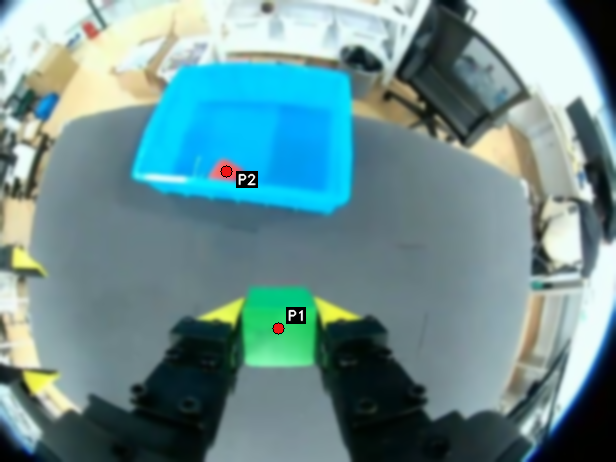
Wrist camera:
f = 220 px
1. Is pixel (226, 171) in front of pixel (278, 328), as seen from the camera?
No.
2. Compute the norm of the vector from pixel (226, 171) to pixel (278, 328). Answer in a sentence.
That's roughly 7.2 in.
